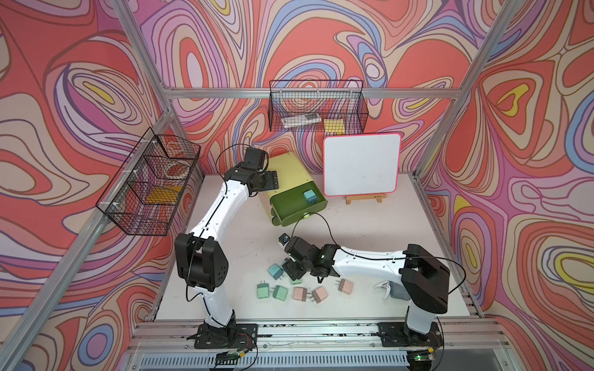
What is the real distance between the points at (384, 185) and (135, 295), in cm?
107.1
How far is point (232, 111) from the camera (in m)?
0.989
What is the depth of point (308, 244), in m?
0.660
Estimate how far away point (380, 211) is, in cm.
107.6
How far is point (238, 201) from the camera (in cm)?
58.0
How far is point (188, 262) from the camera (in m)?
0.503
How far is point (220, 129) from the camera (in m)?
1.053
